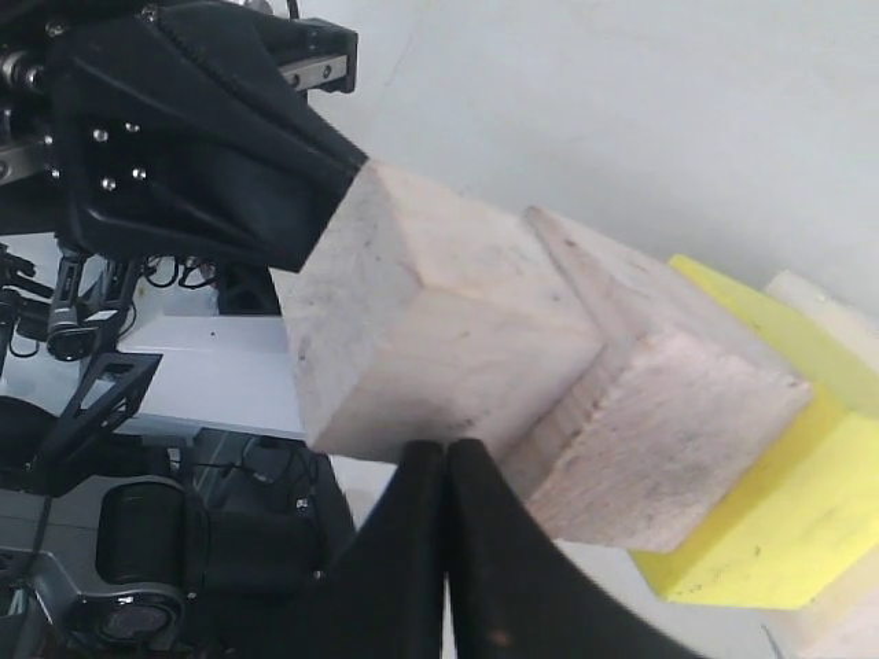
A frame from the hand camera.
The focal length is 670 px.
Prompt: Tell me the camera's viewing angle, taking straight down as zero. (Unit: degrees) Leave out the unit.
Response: 59

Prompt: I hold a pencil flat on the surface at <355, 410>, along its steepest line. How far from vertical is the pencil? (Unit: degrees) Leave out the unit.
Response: 8

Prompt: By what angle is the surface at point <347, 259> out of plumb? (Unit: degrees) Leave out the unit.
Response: 89

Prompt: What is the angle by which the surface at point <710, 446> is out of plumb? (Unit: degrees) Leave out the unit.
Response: 0

